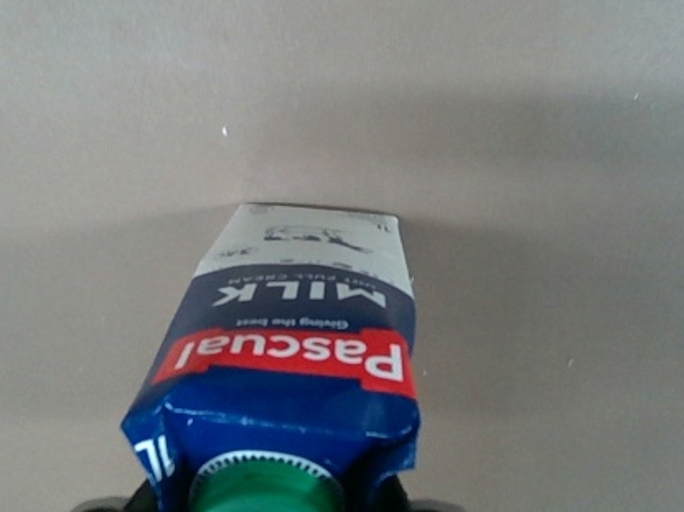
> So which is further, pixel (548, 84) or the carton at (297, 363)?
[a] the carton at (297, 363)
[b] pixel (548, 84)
[b]
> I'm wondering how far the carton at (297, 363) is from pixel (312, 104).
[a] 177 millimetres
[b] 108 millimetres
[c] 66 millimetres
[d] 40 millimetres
[a]
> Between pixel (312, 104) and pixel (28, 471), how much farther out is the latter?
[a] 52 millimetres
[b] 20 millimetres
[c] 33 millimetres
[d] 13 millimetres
[a]
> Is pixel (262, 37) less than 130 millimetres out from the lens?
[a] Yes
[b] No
[b]
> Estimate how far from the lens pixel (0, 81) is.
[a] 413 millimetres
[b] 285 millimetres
[b]
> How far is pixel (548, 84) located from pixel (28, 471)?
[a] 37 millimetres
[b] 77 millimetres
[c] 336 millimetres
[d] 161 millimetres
[c]
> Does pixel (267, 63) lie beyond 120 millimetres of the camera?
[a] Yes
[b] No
[a]
